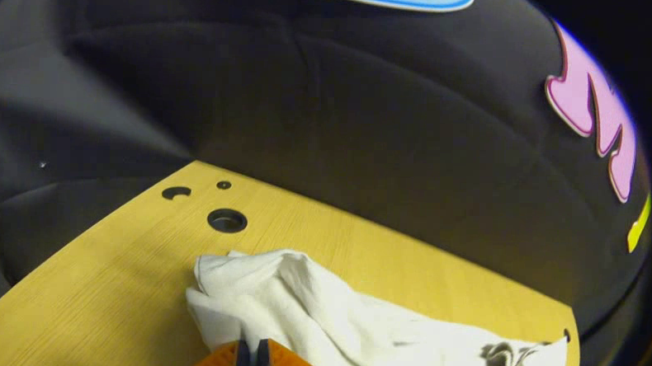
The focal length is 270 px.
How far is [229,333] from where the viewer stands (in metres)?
0.12

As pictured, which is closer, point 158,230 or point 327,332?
point 327,332

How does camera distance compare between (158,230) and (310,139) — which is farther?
(310,139)

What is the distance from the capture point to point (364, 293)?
28.6 centimetres

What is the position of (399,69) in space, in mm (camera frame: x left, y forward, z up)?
(-86, 257, 140)

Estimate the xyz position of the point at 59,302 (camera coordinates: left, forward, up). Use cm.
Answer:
(24.0, 12.3, -11.6)

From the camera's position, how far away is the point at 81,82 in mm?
266

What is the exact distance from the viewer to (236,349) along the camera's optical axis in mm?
102

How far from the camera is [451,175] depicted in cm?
33.2

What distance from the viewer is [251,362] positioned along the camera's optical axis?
9.8 centimetres

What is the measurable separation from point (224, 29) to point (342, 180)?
28.0cm

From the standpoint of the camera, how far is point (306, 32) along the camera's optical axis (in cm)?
24.5

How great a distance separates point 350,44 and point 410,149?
0.16 meters

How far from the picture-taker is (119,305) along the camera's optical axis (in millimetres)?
158

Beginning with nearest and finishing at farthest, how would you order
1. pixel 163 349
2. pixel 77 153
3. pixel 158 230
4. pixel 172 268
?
pixel 163 349 → pixel 172 268 → pixel 158 230 → pixel 77 153

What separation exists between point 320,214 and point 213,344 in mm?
303

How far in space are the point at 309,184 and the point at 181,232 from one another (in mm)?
205

